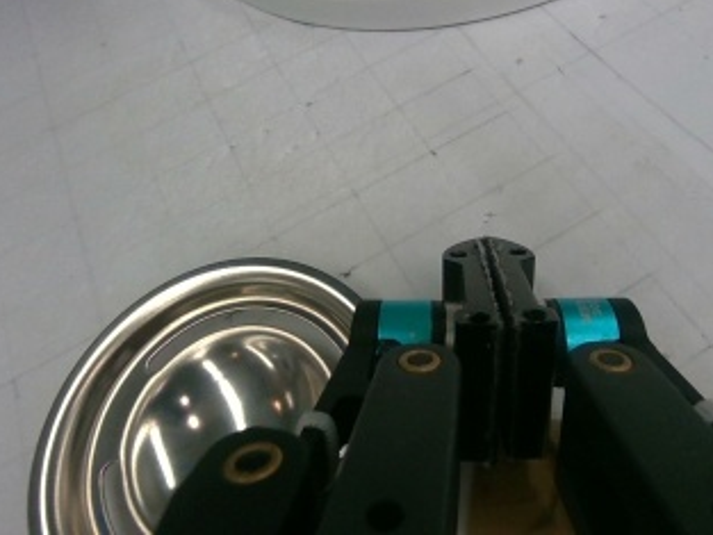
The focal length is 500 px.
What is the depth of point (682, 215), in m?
0.115
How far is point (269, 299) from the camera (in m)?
0.118
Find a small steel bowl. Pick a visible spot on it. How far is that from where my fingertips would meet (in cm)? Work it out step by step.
Where the fingertips would meet: pixel (471, 290), depth ≈ 11.2 cm
Small steel bowl: pixel (210, 365), depth ≈ 11.4 cm
Forward = object depth - fingertip depth = 11.4 - 11.2 = 0.2 cm
Right of the fingertips ≈ -6.0 cm
Down from the fingertips ≈ 1.8 cm
Distance = √(forward² + right² + down²) = √(0.2² + (-6.0)² + 1.8²) = 6.3 cm
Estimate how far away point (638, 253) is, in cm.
11.2
